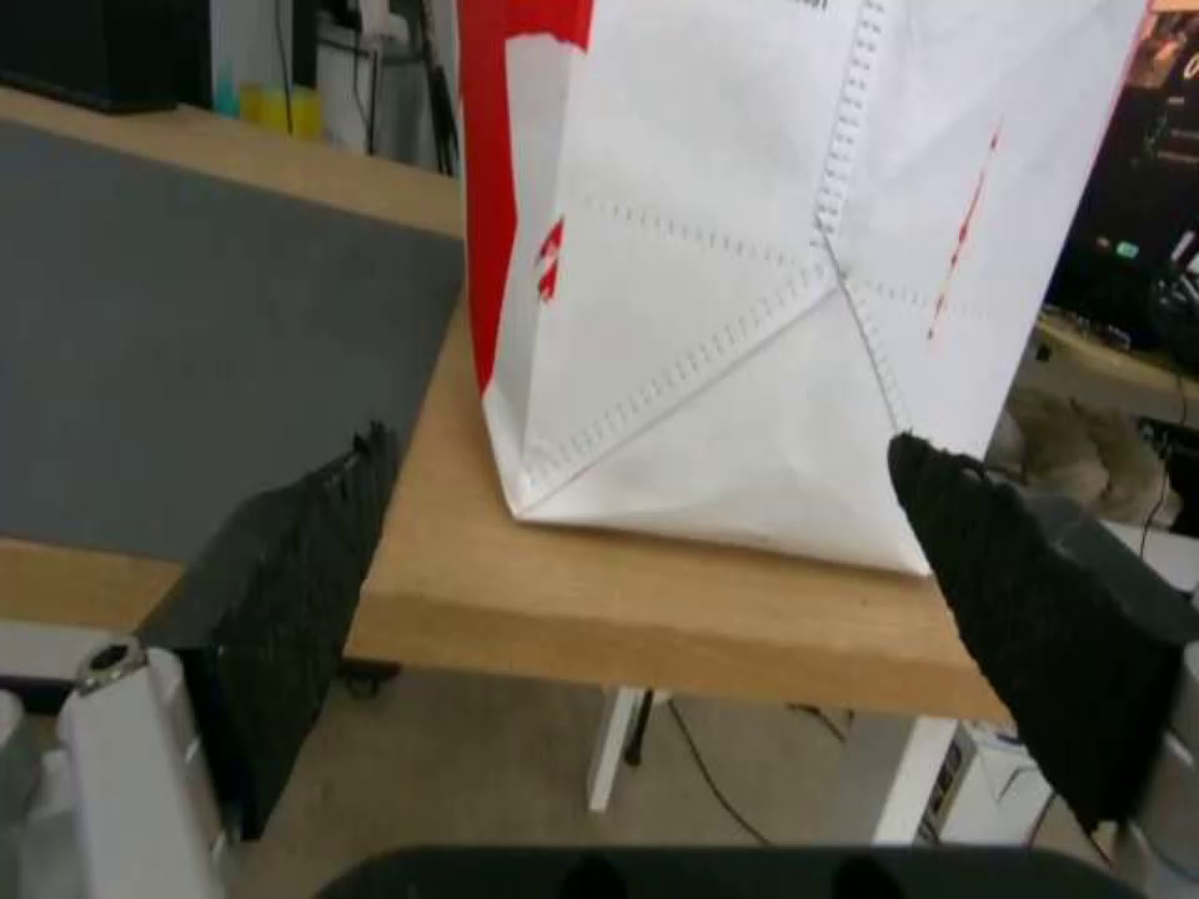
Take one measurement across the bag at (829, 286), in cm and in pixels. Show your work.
Physical size ≈ 21.9 cm
Edge pixels: (470, 286), (1044, 286)
Size in pixels = 1044 - 470 = 574 px
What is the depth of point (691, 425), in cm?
21.8
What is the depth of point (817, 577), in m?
0.246
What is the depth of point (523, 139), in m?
0.208
